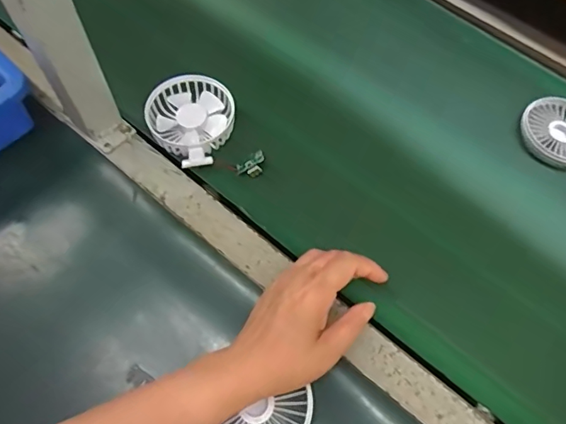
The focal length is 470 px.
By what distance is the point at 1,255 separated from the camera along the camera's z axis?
0.458 m

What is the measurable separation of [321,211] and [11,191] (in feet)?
1.140

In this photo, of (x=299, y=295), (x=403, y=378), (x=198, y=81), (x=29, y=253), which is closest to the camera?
(x=299, y=295)

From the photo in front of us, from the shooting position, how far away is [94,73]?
17.10 inches

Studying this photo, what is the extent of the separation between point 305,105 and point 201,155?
141 mm

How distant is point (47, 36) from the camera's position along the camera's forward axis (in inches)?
14.75

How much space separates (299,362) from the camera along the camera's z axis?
34.9 centimetres

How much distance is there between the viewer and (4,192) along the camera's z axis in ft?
1.606

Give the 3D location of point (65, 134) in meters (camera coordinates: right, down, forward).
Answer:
(-0.223, -0.079, 0.485)

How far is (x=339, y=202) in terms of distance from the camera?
0.604 meters

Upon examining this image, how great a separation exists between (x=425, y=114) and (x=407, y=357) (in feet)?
1.014

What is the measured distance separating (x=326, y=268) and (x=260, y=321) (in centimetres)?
6.5

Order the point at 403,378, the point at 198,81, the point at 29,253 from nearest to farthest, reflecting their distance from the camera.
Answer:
the point at 403,378 → the point at 29,253 → the point at 198,81

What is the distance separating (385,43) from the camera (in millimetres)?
557

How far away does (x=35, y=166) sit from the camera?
19.70 inches

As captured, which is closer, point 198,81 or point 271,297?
point 271,297

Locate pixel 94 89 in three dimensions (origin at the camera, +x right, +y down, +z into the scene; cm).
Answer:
(-17.8, -11.6, 44.6)

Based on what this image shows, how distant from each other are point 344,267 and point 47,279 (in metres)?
0.291

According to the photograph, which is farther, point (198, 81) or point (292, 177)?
point (292, 177)

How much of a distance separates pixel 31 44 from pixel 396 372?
407 millimetres

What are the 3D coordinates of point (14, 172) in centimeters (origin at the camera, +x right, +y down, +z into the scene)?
(-28.0, -4.1, 49.6)

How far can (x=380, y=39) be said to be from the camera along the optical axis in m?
0.557

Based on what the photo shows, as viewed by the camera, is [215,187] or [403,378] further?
[215,187]
